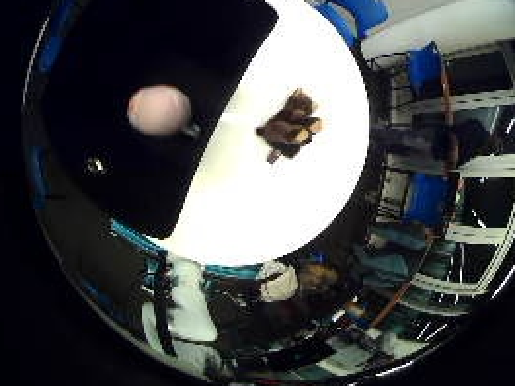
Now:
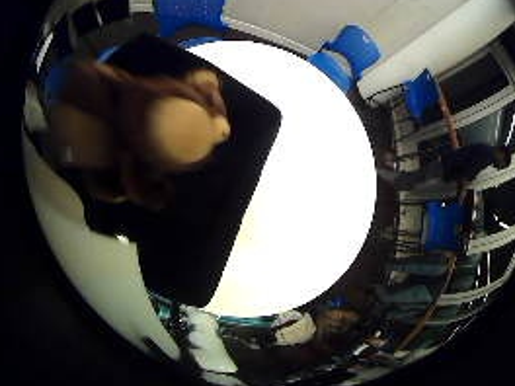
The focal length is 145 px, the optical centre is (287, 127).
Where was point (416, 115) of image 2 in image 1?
[415, 85]
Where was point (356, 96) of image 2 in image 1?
[358, 53]
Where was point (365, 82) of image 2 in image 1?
[369, 43]
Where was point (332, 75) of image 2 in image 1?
[336, 25]
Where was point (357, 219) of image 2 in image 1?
[345, 174]
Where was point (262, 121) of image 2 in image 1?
[257, 30]
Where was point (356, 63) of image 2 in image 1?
[362, 21]
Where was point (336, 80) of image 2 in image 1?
[340, 30]
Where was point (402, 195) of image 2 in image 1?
[390, 160]
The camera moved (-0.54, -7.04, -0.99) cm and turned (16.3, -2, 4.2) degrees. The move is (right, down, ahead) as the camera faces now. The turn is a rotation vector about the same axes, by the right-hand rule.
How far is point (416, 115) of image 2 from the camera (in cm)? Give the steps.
In image 1: (415, 85)
Lens distortion: too large to triangulate
Estimated depth ≈ 122.3 cm
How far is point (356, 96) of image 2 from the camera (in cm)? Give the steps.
In image 1: (358, 53)
Lens distortion: too large to triangulate
Estimated depth ≈ 208.7 cm
